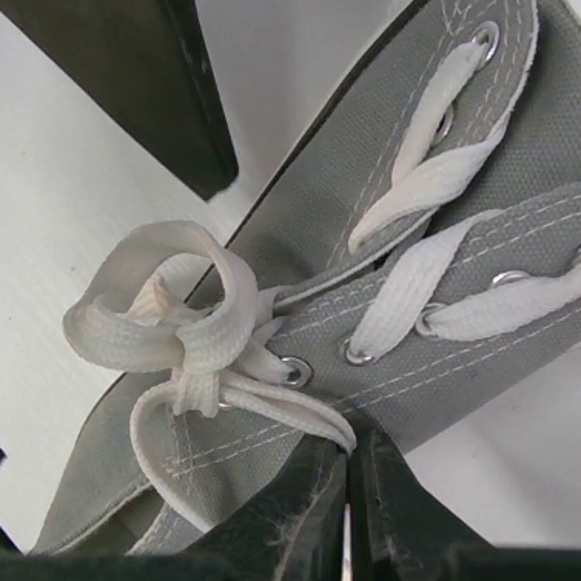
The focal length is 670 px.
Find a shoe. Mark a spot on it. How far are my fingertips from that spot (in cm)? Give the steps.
Where the fingertips would meet: at (348, 439), depth ~ 14.9 cm
Shoe: at (544, 167), depth ~ 12.8 cm
Ahead = object depth - fingertip depth = 12.8 - 14.9 = -2.1 cm
Right of the fingertips ~ 3.8 cm
Down from the fingertips ~ -5.5 cm
Distance = sqrt(ahead**2 + right**2 + down**2) = sqrt((-2.1)**2 + 3.8**2 + (-5.5)**2) = 7.0 cm
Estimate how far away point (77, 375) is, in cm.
24.1
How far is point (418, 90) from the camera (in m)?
0.14
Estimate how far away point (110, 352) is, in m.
0.13
